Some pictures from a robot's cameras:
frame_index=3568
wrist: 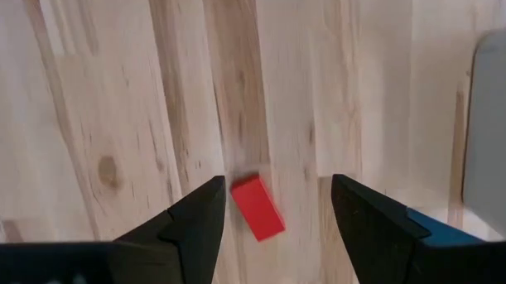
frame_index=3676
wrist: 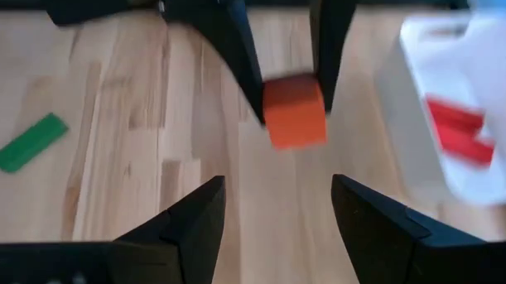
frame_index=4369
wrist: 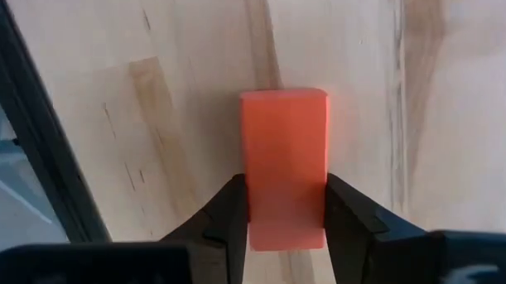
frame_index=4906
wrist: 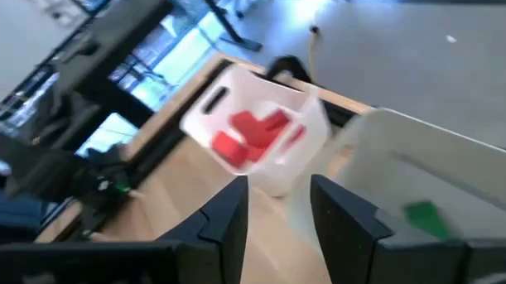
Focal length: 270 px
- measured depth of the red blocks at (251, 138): 380 mm.
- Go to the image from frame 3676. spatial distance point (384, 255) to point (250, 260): 232 mm.
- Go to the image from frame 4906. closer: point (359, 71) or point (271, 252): Point (271, 252).
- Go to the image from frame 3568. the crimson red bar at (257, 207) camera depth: 249 mm.
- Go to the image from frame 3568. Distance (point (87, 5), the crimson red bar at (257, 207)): 226 mm.
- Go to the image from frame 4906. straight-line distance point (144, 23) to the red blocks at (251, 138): 633 mm.
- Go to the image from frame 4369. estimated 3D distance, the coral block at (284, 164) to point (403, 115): 47 mm.
